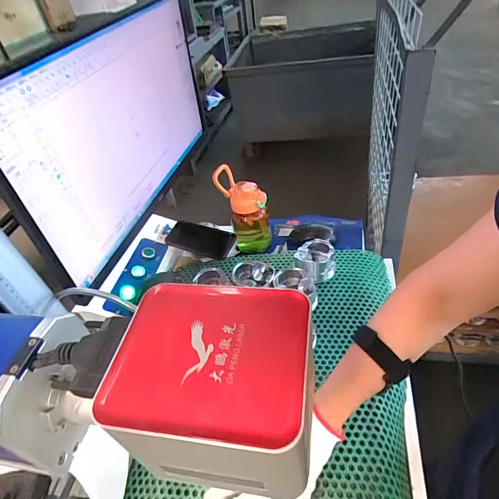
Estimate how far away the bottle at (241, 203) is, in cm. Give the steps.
Edges: (227, 164), (260, 253)
Actual size: about 21.8 cm
Apparent size = sqrt((260 - 227)^2 + (253 - 164)^2) = 95 px
Focal length: about 360 px
Depth = focal length * actual size / apparent size = 360 * 21.8 / 95 = 82.6 cm
